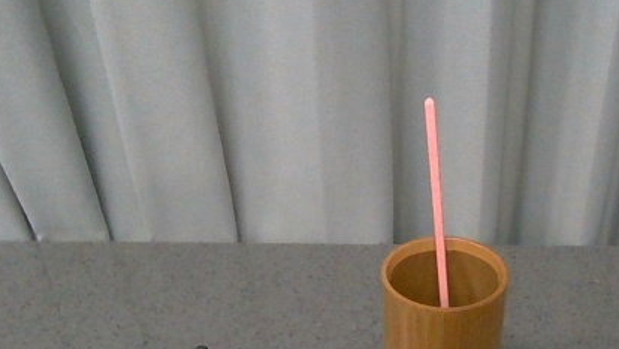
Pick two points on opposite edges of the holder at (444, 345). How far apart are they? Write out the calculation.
True size ≈ 7.5 cm
Edges: (385, 345), (500, 345)
Size in the image = 500 - 385 = 115 px
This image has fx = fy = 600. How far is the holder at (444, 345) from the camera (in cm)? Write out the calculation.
Distance from the camera = focal length * true size / size in the image = 600 * 7.5 / 115 = 39.1 cm
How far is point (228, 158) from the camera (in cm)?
63.1
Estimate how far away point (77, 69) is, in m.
0.580
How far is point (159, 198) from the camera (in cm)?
62.8
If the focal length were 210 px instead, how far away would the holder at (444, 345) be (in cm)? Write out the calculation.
Distance from the camera = focal length * true size / size in the image = 210 * 7.5 / 115 = 13.7 cm
